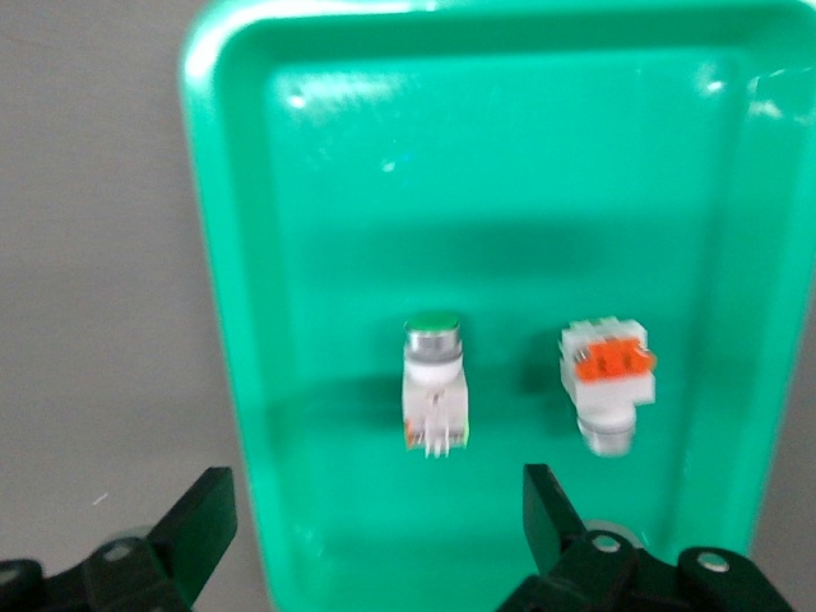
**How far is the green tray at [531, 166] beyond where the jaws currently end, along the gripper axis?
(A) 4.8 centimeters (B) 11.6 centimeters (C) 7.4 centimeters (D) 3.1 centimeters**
C

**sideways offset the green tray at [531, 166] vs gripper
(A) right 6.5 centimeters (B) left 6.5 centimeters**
A

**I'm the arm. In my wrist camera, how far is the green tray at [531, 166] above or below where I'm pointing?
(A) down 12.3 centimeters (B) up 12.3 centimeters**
B

